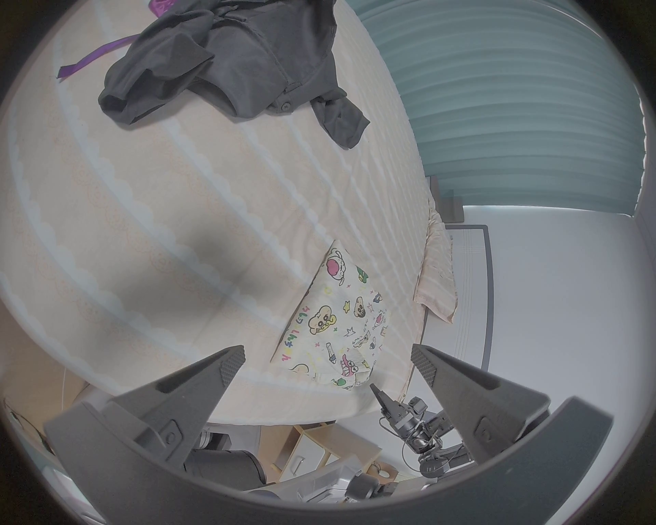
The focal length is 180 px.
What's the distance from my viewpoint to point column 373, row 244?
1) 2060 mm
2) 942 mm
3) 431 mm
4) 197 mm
3

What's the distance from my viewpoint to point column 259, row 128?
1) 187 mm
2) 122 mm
1

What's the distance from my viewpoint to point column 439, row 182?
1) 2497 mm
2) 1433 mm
2

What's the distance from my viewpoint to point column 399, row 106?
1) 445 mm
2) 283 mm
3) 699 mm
3

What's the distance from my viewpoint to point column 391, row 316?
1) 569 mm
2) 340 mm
1

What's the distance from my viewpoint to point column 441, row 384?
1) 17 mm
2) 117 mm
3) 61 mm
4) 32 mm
3

